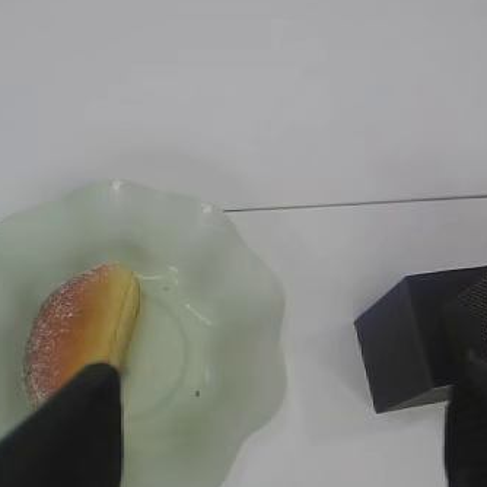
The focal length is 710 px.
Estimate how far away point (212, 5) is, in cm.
64.8
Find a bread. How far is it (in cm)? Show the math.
Position in the image: (85, 324)
Endpoints: (26, 351), (138, 306)
Apparent size = √((138 - 26)² + (351 - 306)²) = 121 px
True size ≈ 7.7 cm
Distance = focal length × true size / apparent size = 710 × 7.7 / 121 = 45.2 cm
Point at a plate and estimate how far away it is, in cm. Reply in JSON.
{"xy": [204, 385], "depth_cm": 51.1}
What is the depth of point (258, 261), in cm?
50.1
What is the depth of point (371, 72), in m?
0.657
